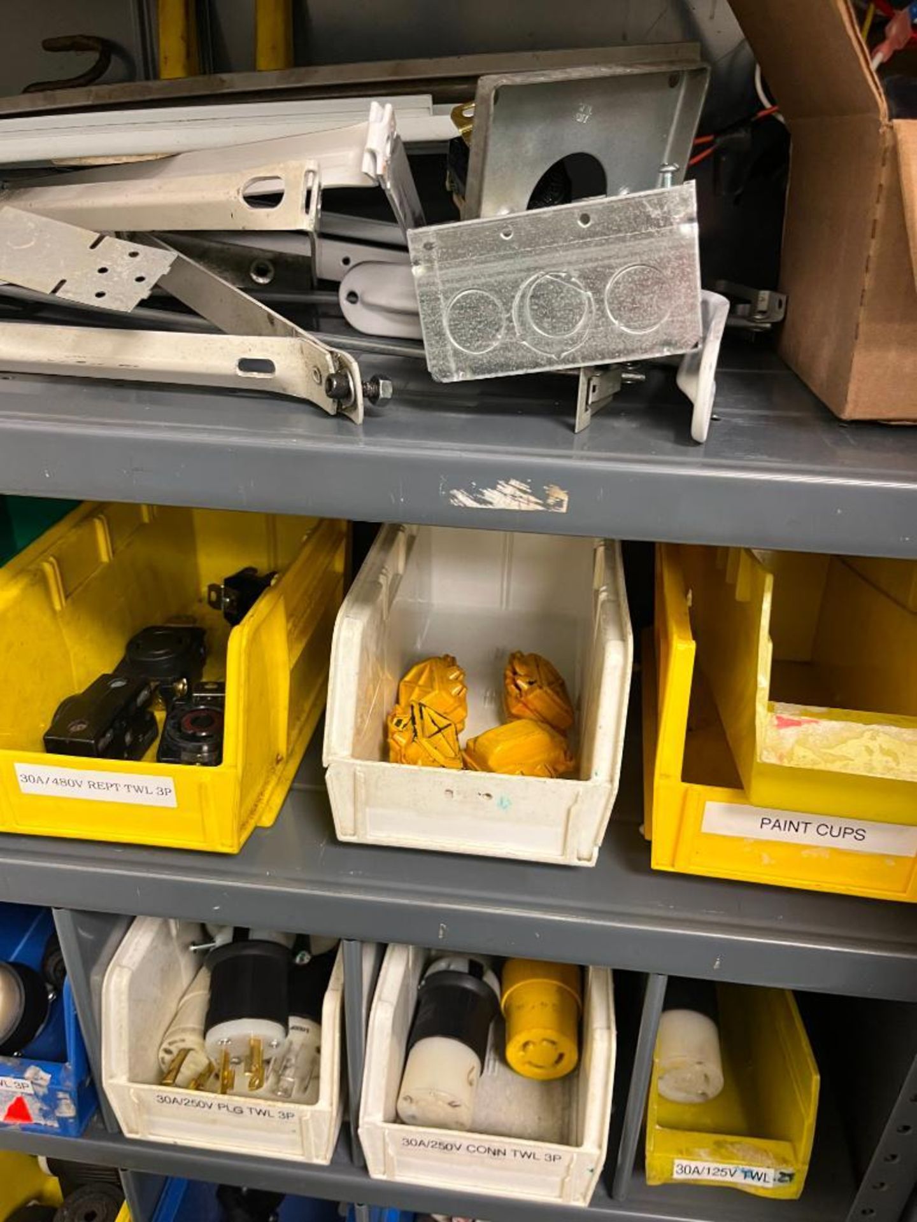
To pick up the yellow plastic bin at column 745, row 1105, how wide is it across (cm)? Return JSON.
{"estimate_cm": 9.9}

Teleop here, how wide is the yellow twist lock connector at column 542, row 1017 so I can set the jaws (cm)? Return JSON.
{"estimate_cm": 4.2}

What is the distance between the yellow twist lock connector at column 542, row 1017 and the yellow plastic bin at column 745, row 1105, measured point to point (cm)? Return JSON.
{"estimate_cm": 14.0}

